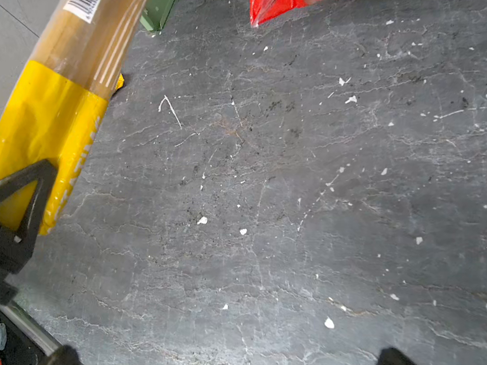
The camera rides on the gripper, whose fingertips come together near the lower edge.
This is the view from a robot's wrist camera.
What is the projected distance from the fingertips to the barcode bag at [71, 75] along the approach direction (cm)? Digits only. 20.5
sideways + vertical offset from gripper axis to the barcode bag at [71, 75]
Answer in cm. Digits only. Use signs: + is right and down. -12.7, -5.1
